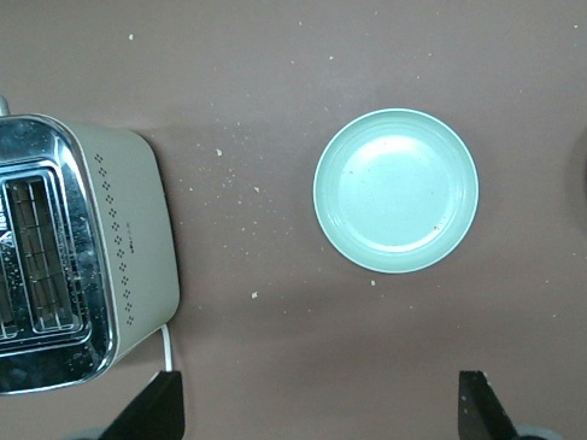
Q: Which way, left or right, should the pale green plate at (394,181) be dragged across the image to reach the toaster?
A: left
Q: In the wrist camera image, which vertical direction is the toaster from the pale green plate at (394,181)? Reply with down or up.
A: down
